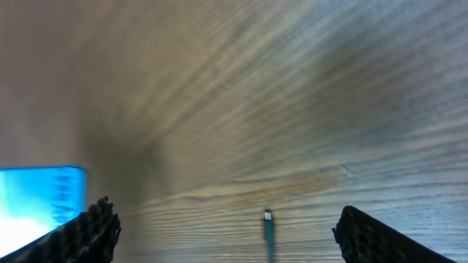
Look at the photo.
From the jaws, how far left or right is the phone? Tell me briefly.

About 14.3 cm left.

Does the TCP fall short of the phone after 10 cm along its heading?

no

